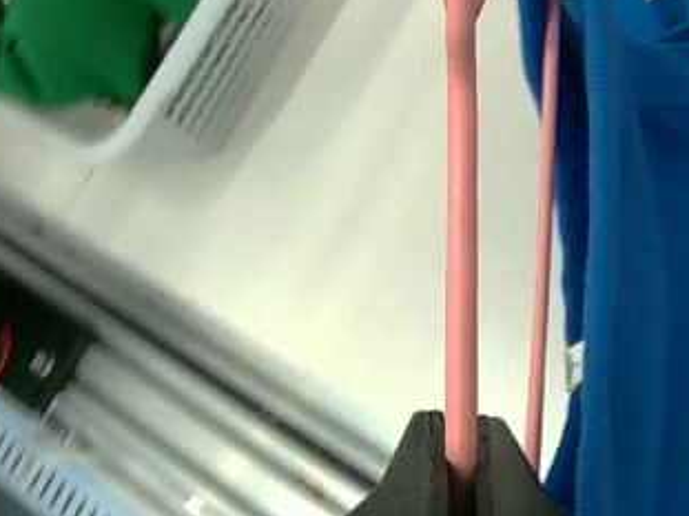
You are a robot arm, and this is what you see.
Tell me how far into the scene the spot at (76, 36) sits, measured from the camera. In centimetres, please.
53 cm

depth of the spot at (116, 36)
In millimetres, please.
536 mm

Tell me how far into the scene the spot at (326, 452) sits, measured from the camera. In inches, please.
20 in

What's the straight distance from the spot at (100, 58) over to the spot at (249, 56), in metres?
0.09 m

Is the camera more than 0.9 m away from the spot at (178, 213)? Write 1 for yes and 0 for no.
0

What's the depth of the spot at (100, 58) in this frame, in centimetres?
53 cm

